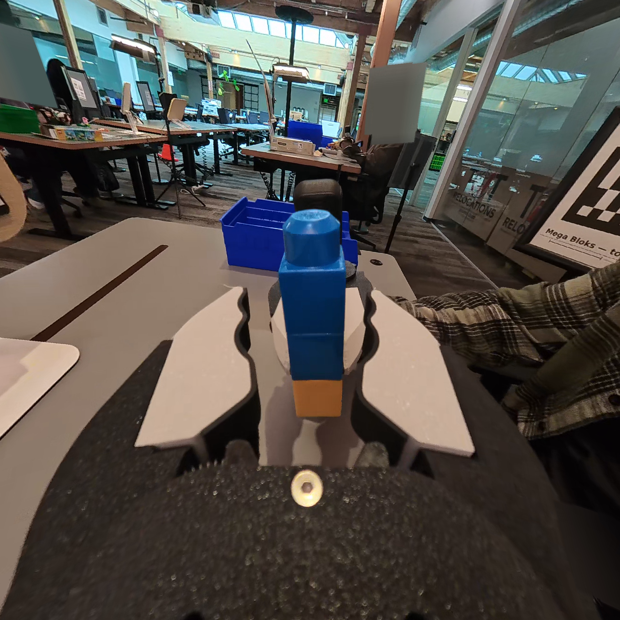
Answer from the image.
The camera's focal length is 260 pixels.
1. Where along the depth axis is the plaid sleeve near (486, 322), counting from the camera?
35.2 centimeters
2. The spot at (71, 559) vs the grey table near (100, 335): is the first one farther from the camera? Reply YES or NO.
NO
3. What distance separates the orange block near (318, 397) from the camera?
17.6 centimeters
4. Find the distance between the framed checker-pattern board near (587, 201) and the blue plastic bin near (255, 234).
71.7 centimeters
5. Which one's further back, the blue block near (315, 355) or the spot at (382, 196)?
the spot at (382, 196)
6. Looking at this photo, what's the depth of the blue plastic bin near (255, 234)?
52.7 centimeters
